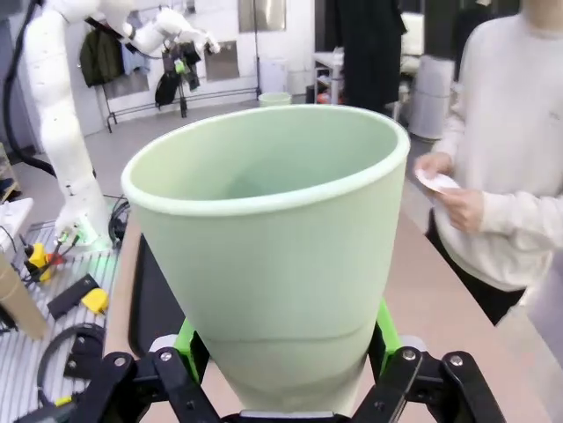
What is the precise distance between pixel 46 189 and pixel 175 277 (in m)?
3.516

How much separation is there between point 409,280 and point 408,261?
0.157ft

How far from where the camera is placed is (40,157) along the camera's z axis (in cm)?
325.0

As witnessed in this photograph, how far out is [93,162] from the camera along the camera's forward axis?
2.867 meters

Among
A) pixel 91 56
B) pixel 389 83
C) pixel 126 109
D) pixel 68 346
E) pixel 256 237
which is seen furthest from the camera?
pixel 126 109

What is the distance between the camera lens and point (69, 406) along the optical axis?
402 mm

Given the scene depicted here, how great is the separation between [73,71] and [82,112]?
56.3 cm

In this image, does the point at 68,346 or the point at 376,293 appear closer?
the point at 376,293

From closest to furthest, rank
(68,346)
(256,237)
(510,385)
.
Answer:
(256,237) < (510,385) < (68,346)

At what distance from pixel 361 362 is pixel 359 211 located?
7.4 cm

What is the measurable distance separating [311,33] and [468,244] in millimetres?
4102

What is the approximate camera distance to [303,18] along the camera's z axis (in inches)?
143.59

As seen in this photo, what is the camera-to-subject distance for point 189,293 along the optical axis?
0.260 feet

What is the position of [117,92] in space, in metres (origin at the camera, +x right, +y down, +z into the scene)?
(-2.088, -1.590, 3.396)

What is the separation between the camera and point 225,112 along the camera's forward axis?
12.194 feet

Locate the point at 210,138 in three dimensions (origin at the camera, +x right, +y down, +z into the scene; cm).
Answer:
(-2.7, -3.0, 11.4)

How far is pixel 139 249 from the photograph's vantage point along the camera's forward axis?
565 millimetres

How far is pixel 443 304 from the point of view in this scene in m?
0.457

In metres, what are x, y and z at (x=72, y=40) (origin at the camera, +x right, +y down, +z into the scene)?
(-2.539, -2.157, 2.775)

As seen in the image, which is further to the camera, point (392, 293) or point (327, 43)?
point (327, 43)

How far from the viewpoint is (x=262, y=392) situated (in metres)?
0.106

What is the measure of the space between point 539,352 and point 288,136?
1839 millimetres

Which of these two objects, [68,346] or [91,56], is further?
[91,56]
